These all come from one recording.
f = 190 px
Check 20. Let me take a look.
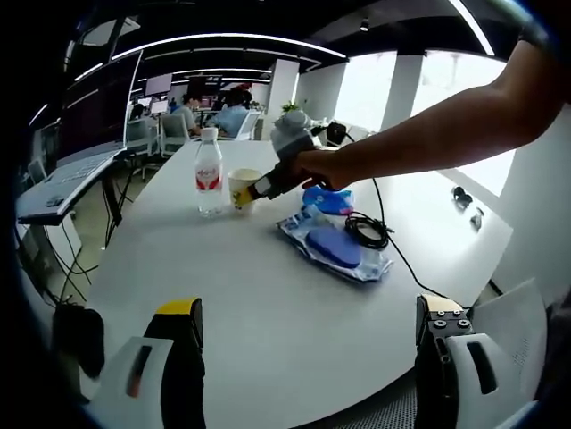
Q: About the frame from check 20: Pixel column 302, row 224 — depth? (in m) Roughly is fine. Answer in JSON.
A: {"result_m": 0.38}
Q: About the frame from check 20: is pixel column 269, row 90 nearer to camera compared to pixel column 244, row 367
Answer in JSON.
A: {"result": false}
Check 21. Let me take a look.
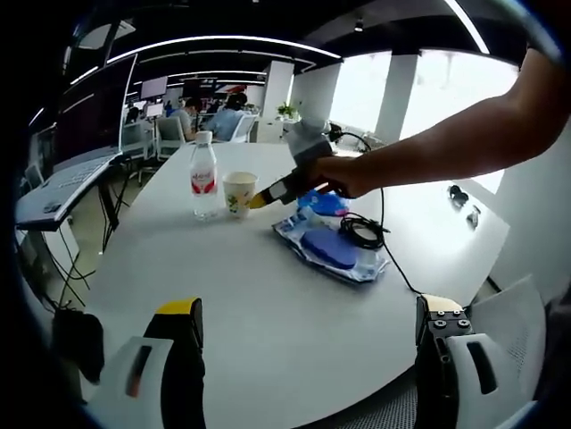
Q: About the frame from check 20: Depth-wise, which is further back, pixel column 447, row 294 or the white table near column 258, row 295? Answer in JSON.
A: {"result": "pixel column 447, row 294"}
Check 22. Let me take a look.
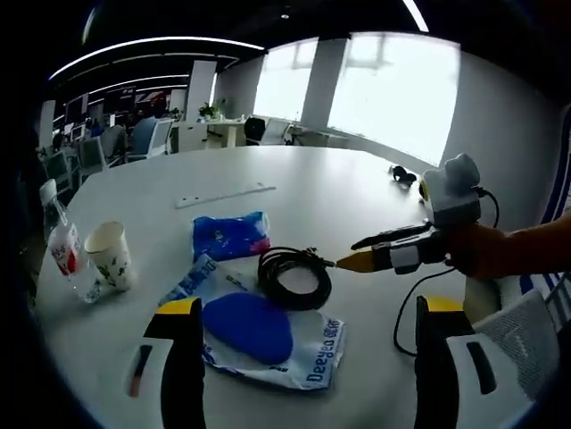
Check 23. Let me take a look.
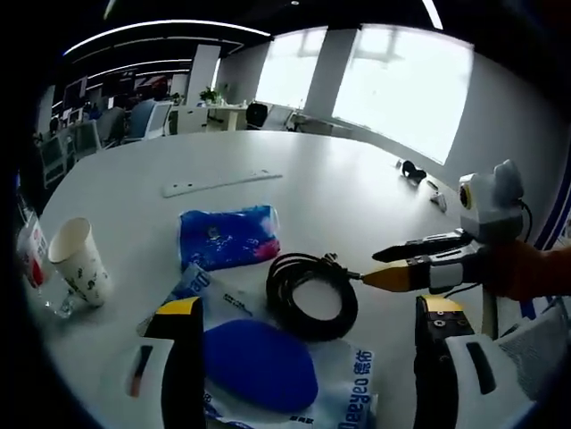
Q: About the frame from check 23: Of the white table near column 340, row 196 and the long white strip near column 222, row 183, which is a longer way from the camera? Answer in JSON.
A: {"result": "white table"}
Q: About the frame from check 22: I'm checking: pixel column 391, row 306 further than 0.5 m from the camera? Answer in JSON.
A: {"result": false}
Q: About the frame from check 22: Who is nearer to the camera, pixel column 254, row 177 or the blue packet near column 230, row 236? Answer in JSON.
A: {"result": "blue packet near column 230, row 236"}
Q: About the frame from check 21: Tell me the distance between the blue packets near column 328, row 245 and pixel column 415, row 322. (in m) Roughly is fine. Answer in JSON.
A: {"result_m": 0.21}
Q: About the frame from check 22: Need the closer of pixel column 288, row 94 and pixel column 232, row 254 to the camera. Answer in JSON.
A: {"result": "pixel column 232, row 254"}
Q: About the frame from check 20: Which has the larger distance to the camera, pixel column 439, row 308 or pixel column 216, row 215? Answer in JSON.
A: {"result": "pixel column 216, row 215"}
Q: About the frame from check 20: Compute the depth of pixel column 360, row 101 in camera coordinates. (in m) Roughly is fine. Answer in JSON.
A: {"result_m": 3.39}
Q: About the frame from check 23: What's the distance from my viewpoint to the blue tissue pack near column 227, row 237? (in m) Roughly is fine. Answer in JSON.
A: {"result_m": 0.23}
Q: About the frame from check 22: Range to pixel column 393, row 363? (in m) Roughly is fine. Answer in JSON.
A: {"result_m": 0.16}
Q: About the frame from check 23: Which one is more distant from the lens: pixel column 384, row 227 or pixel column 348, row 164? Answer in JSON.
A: {"result": "pixel column 348, row 164"}
